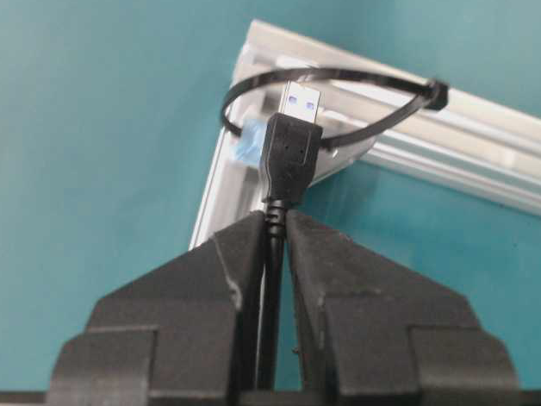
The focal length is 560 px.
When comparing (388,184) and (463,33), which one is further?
(463,33)

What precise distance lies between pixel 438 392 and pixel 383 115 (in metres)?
0.163

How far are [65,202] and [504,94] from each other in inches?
8.11

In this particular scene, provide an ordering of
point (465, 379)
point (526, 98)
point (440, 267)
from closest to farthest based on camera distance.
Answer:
point (465, 379) < point (440, 267) < point (526, 98)

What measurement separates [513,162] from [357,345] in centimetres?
18.1

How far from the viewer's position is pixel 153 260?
20.7cm

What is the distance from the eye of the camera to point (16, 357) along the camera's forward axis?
18.6cm

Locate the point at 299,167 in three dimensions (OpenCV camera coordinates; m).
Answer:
(0.008, -0.010, 0.163)

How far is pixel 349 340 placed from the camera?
0.073 metres

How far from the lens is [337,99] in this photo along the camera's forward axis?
21.4 centimetres

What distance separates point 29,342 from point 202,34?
139mm

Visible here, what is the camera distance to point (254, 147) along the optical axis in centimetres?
19.2

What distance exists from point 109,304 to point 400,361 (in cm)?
4.0

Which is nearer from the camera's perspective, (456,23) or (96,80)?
(96,80)

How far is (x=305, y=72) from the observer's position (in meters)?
0.169

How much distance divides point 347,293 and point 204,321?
0.022m

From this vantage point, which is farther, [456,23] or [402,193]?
[456,23]

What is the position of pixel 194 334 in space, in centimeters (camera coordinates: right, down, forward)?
(-1.0, 1.7, 7.3)

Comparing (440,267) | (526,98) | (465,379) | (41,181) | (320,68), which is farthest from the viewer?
(526,98)

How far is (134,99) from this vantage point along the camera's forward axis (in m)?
0.223

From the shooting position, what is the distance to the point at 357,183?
0.238 m

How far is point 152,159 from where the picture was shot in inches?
8.57

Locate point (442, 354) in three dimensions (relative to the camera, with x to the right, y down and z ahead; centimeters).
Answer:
(2.2, 1.9, 7.0)
